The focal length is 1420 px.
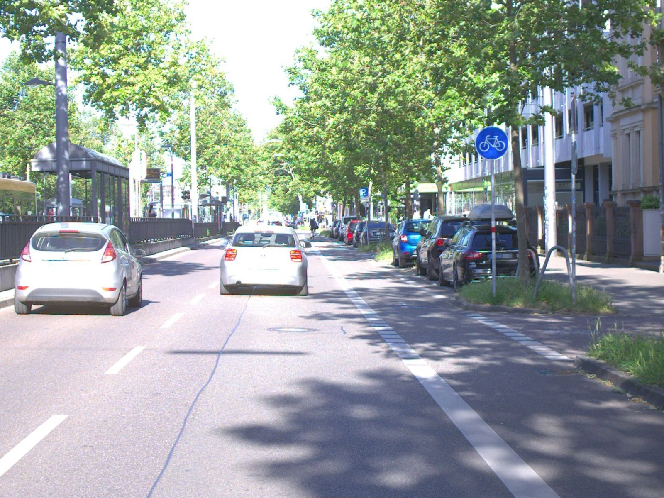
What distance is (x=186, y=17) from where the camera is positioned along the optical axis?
57.4 meters

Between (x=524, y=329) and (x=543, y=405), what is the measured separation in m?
7.90

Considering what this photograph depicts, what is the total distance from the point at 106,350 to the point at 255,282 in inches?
484

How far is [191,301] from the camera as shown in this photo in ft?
81.2

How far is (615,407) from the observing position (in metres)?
11.9

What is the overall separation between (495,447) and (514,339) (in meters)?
8.81

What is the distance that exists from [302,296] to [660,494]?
18.7m

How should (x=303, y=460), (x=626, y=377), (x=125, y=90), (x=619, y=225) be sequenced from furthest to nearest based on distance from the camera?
(x=125, y=90) → (x=619, y=225) → (x=626, y=377) → (x=303, y=460)

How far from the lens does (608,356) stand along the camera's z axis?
14.9m

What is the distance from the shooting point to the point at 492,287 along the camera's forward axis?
1010 inches

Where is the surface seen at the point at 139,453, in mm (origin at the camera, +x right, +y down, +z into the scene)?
(-1250, 1320, 9221)

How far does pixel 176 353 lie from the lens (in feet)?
51.4

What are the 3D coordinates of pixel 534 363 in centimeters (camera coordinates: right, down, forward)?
(218, 123, 1541)

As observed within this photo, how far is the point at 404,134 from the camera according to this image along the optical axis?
50.7m

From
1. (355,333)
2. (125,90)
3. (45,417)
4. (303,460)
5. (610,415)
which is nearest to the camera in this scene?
(303,460)

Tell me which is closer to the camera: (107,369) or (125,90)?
(107,369)

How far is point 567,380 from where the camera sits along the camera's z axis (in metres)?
14.0

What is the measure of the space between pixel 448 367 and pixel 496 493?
6.76m

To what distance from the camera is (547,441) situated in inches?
397

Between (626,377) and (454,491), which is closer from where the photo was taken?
(454,491)

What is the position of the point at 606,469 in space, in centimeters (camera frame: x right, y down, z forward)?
(173, 138, 900)

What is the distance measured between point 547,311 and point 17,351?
10863 mm

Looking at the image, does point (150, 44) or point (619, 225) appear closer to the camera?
point (619, 225)
